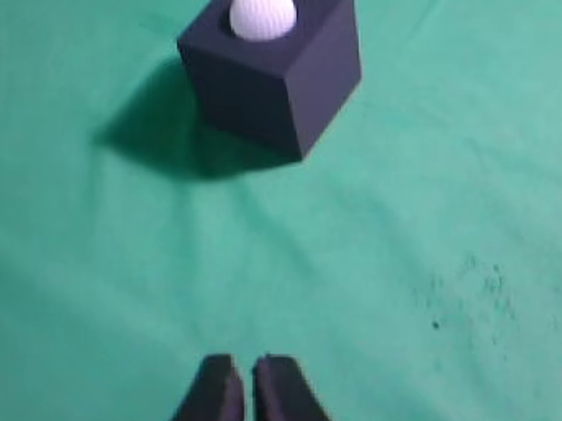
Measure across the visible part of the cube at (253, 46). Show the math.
Real span ≈ 11.3 cm
Edges: (194, 21), (353, 88)
Span in the image = √((353 − 194)² + (88 − 21)²) = 173 px
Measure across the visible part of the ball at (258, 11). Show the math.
Real span ≈ 3.8 cm
Edges: (230, 11), (295, 11)
Span in the image = 295 − 230 = 65 px
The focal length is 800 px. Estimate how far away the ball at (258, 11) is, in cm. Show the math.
Distance = focal length × real span / span in the image = 800 × 3.8 / 65 = 46.8 cm
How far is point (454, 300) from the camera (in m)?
0.437
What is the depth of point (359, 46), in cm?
51.4
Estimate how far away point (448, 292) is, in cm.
44.0
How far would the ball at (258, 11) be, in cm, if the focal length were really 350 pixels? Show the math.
Distance = focal length × real span / span in the image = 350 × 3.8 / 65 = 20.5 cm
